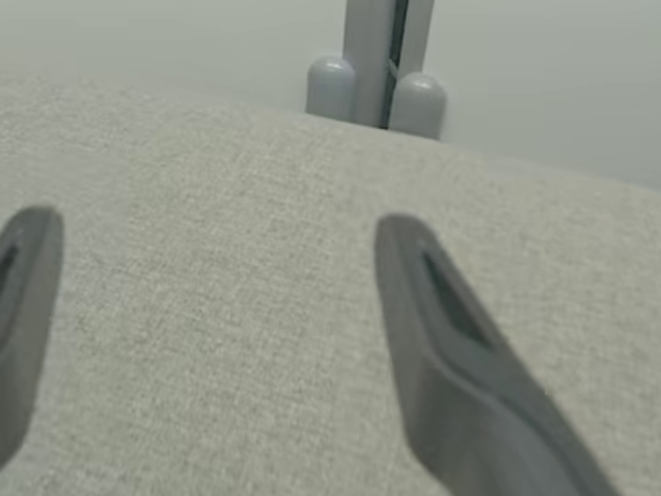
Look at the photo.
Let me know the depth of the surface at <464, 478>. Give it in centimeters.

8.2 cm

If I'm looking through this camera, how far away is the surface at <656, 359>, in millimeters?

235 mm

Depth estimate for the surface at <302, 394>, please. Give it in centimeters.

20.9 cm

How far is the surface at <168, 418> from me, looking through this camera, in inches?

7.8 in

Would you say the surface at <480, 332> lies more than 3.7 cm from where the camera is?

Yep

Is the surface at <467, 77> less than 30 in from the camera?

Yep

